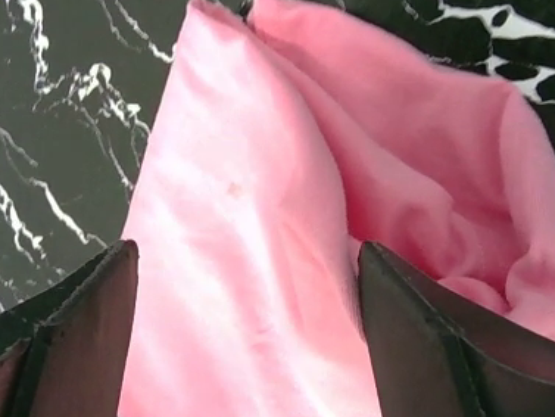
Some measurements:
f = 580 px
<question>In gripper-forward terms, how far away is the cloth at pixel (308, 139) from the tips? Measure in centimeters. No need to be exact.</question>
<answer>Around 7 centimetres to go.</answer>
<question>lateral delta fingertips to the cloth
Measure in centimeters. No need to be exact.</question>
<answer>Something like 2 centimetres right.</answer>
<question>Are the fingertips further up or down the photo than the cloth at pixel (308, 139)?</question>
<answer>In the photo, the fingertips appear further down.</answer>
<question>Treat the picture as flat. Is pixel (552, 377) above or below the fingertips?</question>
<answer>Pixel (552, 377) appears below the fingertips in the picture.</answer>
